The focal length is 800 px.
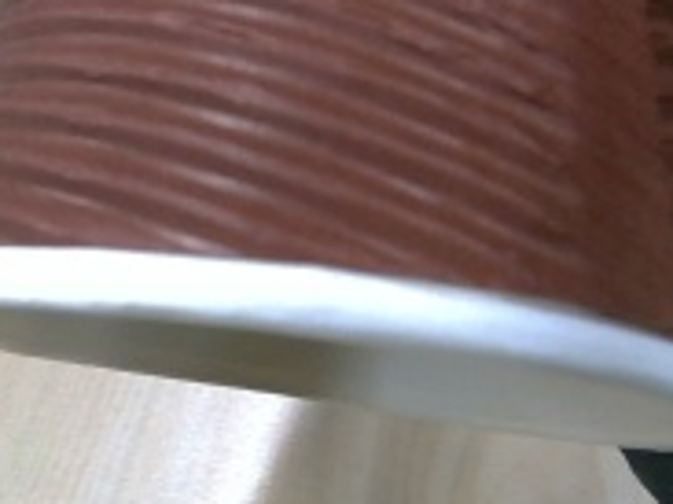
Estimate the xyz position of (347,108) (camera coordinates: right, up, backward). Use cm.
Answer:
(0.1, 1.0, -5.5)

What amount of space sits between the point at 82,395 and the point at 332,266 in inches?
5.40

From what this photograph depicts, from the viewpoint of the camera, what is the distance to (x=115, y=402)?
17.2 cm

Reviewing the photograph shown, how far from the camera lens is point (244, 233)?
53 millimetres

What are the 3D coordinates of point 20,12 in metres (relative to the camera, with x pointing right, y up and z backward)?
(-0.027, 0.021, -0.065)

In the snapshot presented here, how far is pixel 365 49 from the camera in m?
0.056

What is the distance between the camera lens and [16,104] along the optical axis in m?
0.061

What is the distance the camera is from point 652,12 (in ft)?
0.223

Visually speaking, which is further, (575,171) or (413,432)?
(413,432)

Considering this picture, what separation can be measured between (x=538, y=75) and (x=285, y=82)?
0.060 feet

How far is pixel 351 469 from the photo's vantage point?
0.521 feet

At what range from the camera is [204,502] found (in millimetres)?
159

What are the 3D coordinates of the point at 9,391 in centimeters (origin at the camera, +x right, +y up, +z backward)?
(-7.6, -3.3, -17.7)

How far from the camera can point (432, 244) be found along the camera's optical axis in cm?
5.4

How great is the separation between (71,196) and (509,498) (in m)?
0.119

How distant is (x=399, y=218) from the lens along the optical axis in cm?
5.4

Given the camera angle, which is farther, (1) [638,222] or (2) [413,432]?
(2) [413,432]

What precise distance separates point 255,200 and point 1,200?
2.1 centimetres

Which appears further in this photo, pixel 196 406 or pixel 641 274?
pixel 196 406

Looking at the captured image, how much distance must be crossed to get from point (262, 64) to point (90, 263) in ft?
0.060

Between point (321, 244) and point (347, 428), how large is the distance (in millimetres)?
116
